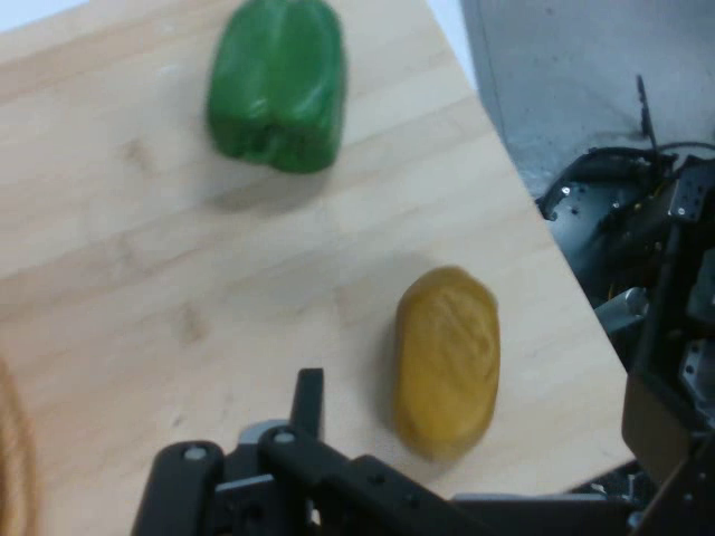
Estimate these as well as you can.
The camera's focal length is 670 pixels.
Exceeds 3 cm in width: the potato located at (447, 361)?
Yep.
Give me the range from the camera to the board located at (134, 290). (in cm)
About 35.0 cm.
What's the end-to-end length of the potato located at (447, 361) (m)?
About 0.091 m.
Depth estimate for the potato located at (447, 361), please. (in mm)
About 295 mm.
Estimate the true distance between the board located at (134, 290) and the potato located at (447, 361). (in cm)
About 16.6 cm.
